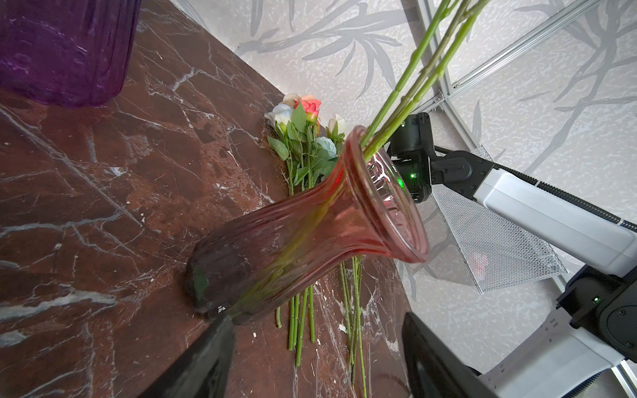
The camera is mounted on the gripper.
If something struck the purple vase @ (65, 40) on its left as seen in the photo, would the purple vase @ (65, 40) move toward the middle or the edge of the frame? the middle
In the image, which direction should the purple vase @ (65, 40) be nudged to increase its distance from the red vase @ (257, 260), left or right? left
